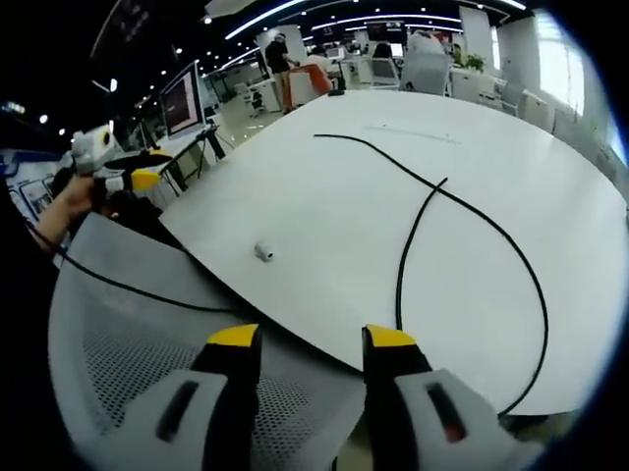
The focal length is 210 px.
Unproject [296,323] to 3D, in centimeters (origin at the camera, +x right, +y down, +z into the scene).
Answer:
(-2.4, 10.6, 24.2)

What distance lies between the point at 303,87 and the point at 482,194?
2.634 m

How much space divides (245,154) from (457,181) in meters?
0.626

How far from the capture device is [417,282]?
236mm

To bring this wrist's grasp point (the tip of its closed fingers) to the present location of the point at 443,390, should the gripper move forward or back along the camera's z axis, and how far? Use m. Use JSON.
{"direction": "back", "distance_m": 0.080}

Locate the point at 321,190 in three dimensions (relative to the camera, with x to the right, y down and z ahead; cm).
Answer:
(1.3, -9.2, 39.7)

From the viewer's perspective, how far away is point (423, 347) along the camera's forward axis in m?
0.184

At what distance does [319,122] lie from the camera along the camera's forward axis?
0.674m

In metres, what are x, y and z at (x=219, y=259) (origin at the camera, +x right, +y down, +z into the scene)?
(-0.173, 0.039, 0.346)

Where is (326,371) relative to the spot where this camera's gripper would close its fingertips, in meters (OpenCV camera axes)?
(0.009, 0.085, 0.068)

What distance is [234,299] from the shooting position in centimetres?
30.1

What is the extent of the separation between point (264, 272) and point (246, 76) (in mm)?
5984

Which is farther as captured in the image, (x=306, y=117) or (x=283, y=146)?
(x=306, y=117)

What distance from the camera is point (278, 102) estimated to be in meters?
3.400

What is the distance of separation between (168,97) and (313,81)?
2152 mm

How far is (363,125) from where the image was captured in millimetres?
578

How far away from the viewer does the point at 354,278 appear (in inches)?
10.38

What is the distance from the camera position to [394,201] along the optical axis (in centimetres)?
33.4

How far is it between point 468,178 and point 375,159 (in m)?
0.211

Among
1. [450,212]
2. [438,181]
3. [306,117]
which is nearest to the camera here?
[450,212]

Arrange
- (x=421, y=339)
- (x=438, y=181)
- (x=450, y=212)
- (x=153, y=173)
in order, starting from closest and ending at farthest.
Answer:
(x=421, y=339)
(x=153, y=173)
(x=450, y=212)
(x=438, y=181)

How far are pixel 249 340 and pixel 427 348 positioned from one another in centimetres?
19.3

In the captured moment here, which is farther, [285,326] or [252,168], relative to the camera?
[252,168]

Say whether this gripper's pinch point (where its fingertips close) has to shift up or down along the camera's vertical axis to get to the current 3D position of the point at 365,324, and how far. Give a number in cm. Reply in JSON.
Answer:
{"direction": "down", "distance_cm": 3.8}

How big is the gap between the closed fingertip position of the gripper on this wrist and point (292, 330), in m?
0.126

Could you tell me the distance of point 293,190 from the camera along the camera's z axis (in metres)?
0.421

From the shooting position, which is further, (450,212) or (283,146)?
(283,146)
